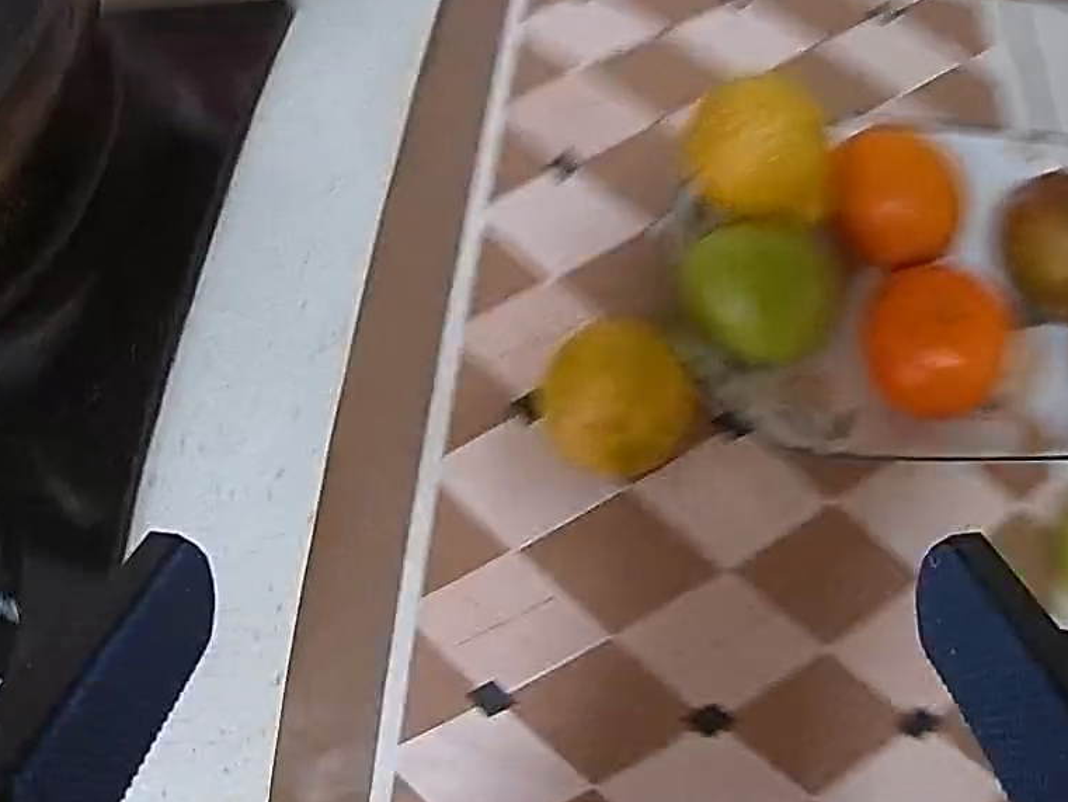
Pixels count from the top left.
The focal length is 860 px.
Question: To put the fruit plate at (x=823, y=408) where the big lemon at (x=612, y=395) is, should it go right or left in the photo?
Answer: left

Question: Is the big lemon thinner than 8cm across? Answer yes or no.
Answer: yes

